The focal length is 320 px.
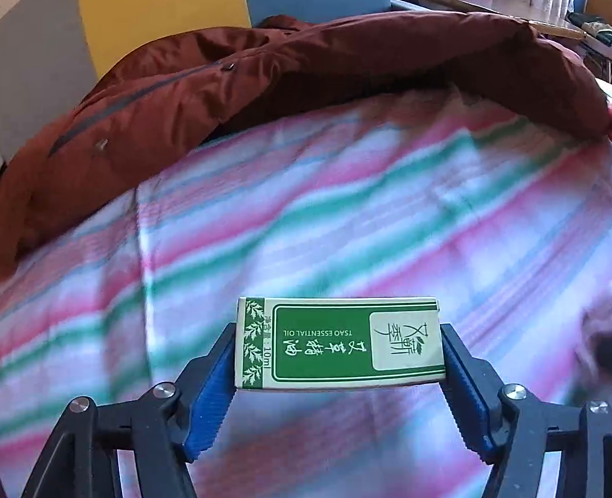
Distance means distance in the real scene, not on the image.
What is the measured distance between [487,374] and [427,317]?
3.0 cm

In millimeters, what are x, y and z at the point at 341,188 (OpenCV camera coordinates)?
(22, -39, 201)

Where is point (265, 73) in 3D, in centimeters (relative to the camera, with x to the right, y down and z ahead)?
(-3.6, -14.2, 22.7)

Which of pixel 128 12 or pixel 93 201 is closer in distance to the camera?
pixel 93 201

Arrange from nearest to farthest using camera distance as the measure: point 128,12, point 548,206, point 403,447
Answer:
1. point 403,447
2. point 548,206
3. point 128,12

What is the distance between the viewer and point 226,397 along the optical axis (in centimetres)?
8.8

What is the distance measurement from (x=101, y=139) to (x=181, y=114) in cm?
6.6

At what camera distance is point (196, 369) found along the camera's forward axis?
0.083 m

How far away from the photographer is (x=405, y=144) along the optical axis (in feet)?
0.726

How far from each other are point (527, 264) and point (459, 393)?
124 millimetres

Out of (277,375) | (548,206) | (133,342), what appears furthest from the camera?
(548,206)

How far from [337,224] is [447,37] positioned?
0.197 meters

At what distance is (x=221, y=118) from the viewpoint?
23.1 cm

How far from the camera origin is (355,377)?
0.089 meters

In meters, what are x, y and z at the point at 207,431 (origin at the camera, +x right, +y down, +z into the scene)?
(-0.027, 0.048, 0.071)

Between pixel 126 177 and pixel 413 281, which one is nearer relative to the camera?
pixel 413 281

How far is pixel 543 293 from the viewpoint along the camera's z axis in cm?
14.4

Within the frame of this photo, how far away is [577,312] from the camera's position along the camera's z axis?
0.132m

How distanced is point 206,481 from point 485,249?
0.193 meters

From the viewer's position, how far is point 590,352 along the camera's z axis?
11.6 cm

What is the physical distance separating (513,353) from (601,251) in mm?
119

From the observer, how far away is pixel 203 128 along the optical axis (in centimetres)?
22.8

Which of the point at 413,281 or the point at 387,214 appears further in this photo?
the point at 387,214
